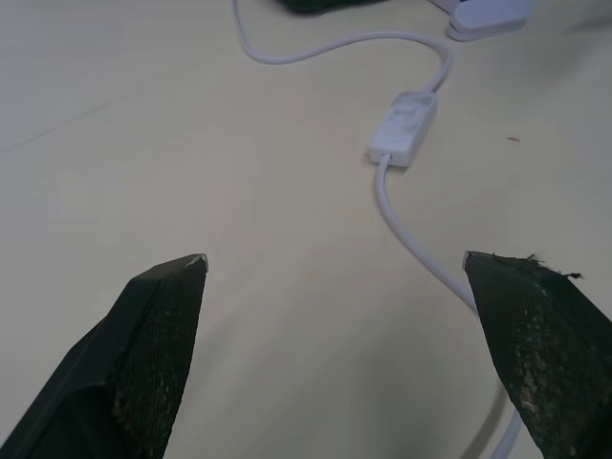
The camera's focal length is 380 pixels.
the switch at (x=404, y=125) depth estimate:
212 millimetres
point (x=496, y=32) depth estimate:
302 millimetres
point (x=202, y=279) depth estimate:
100 millimetres
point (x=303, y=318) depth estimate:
160 millimetres
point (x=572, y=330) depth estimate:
64 millimetres
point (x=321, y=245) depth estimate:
189 millimetres
